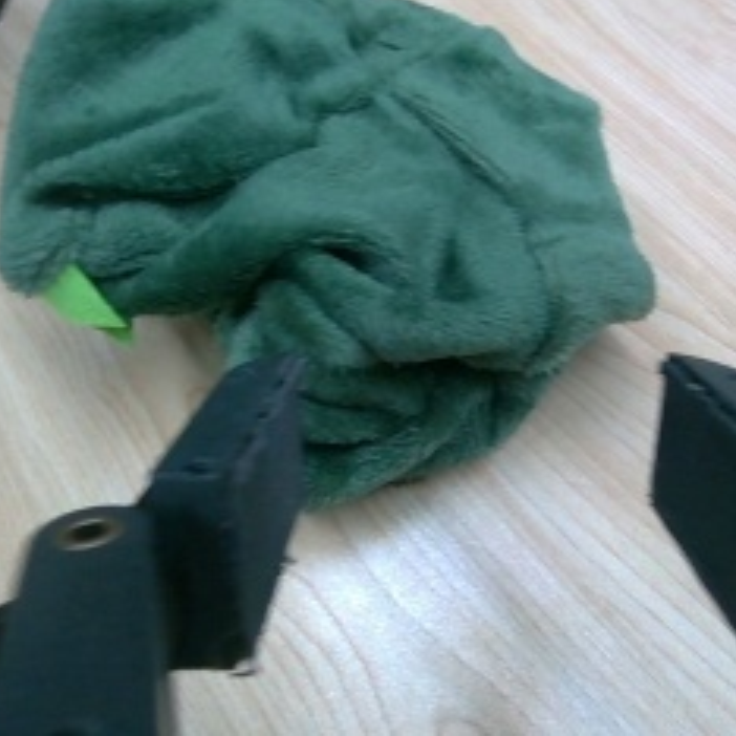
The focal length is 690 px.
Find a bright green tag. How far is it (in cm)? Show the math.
Position in the image: (77, 300)
Edge pixels: (57, 279), (119, 341)
Size in the image = √((119 − 57)² + (341 − 279)²) = 88 px
Actual size ≈ 1.9 cm
Distance = focal length × actual size ÷ size in the image = 690 × 1.9 ÷ 88 = 14.9 cm
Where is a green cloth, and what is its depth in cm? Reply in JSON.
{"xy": [303, 165], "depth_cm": 14.7}
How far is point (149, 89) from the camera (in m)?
0.149
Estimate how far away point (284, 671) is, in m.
0.142
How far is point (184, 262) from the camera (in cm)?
14.0
